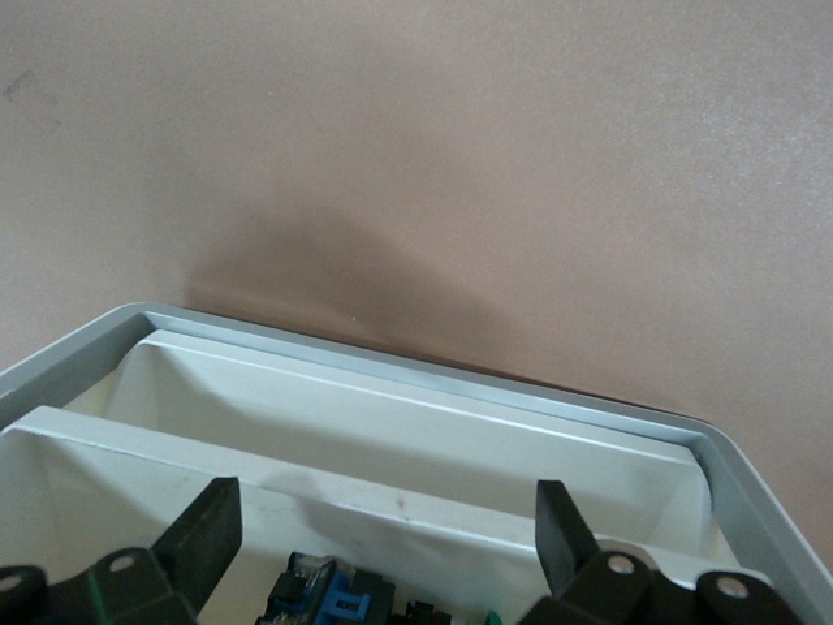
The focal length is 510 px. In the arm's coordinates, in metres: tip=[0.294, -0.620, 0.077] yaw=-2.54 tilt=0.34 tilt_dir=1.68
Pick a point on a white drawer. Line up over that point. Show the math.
White drawer: at (391, 430)
Going straight down, the gripper lands at: (389, 508)
Error right in the picture ≈ -0.012 m
Error up in the picture ≈ -0.011 m (measured parallel to the ground, though from here the point appears above the landing spot)
Picture right, in the arm's axes = (cos(yaw), sin(yaw)) = (cos(-2.54), sin(-2.54)) = (-0.824, -0.566)
Picture up, in the arm's axes = (-sin(yaw), cos(yaw)) = (0.566, -0.824)
Move = error right × picture right + error up × picture up = -0.012 × (-0.824, -0.566) + (-0.011) × (0.566, -0.824) = (0.004, 0.016) m
New position = tip + move = (0.294, -0.620) + (0.004, 0.016) = (0.298, -0.604) m
Length of the move = √(0.004² + 0.016²) = 0.016 m
Lined up before moving (within 0.02 m)? 0.016 < 0.02, so yes
